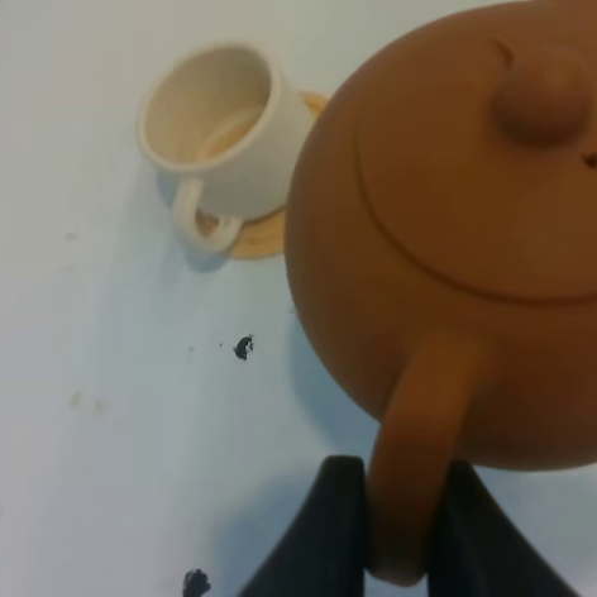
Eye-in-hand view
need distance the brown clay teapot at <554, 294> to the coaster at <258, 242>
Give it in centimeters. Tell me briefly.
Going straight from the brown clay teapot at <554, 294> to the coaster at <258, 242> covers 17.9 cm.
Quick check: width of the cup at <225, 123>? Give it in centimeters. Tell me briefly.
In reality, the cup at <225, 123> is 4.9 cm wide.
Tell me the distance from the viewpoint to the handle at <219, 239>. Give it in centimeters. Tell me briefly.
The handle at <219, 239> appears at a camera distance of 26.9 cm.
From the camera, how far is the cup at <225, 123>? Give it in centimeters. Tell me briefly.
The cup at <225, 123> appears at a camera distance of 29.3 cm.
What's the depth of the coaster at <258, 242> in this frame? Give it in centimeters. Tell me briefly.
The coaster at <258, 242> lies at roughly 27.5 cm from the camera.
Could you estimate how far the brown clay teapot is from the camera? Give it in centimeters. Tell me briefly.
The camera is separated from the brown clay teapot by 11.1 cm.
